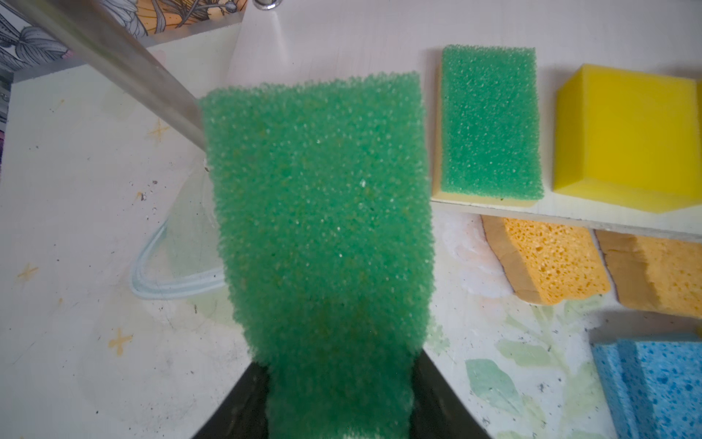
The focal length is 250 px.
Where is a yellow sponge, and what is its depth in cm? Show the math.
Position in the image: (627, 160)
Endpoints: (626, 206), (633, 71)
Size in the image = √((633 - 626)² + (206 - 71)²) = 135 px
Real size ≈ 8.9 cm
Distance = focal length · real size / size in the image = 250 · 8.9 / 135 = 16.5 cm
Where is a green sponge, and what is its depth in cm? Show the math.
Position in the image: (486, 157)
Endpoints: (487, 203), (495, 47)
Size in the image = √((495 - 487)² + (203 - 47)²) = 156 px
Real size ≈ 11.7 cm
Distance = focal length · real size / size in the image = 250 · 11.7 / 156 = 18.8 cm
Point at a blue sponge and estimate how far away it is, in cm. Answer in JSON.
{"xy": [634, 386], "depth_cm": 18.7}
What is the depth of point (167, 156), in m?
0.29
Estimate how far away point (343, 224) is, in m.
0.08
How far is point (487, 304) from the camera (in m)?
0.23
